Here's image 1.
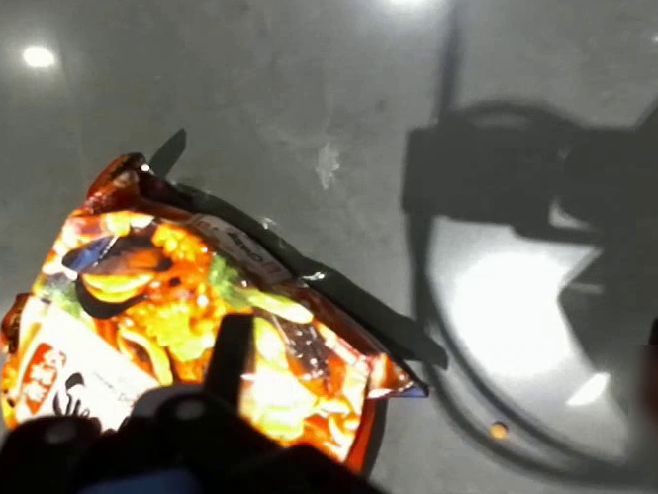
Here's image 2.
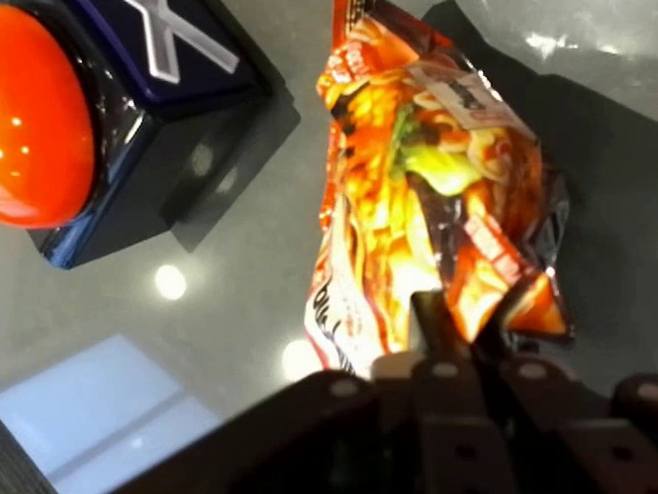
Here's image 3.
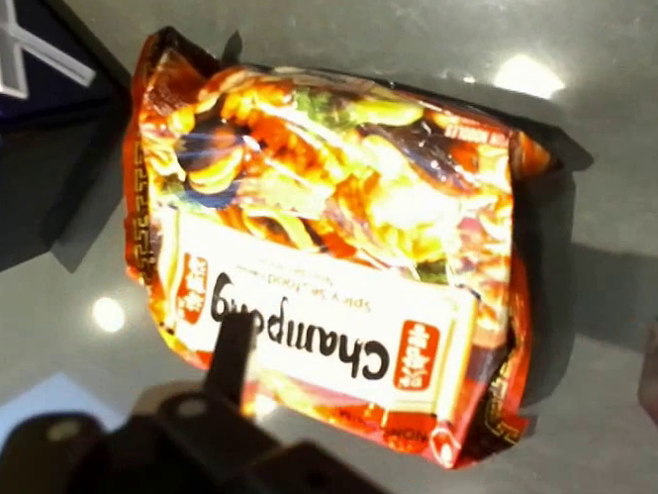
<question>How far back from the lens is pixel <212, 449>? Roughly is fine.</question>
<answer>approx. 10 centimeters</answer>
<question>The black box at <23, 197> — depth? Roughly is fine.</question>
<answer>approx. 30 centimeters</answer>
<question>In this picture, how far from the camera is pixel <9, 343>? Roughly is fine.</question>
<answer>approx. 43 centimeters</answer>
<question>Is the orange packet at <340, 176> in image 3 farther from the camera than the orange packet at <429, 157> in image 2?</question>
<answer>yes</answer>
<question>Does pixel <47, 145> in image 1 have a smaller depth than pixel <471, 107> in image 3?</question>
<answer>no</answer>
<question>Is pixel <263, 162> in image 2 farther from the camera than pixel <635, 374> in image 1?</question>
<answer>yes</answer>
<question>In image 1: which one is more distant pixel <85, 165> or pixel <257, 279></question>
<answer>pixel <85, 165></answer>
